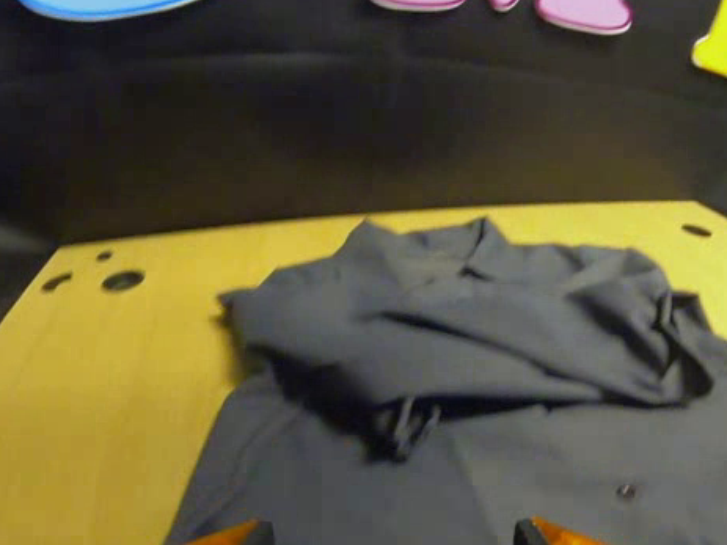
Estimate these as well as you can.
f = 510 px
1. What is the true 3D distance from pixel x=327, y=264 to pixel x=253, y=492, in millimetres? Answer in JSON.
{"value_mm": 330}
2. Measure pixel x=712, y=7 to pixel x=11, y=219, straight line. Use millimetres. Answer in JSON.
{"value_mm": 1049}
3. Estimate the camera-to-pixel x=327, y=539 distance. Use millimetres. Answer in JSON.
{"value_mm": 233}
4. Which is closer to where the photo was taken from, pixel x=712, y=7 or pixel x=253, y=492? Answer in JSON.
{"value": "pixel x=253, y=492"}
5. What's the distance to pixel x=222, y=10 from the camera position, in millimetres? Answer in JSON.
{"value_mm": 462}
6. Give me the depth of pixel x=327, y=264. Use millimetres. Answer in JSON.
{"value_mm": 556}
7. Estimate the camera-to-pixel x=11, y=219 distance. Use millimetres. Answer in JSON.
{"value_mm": 570}
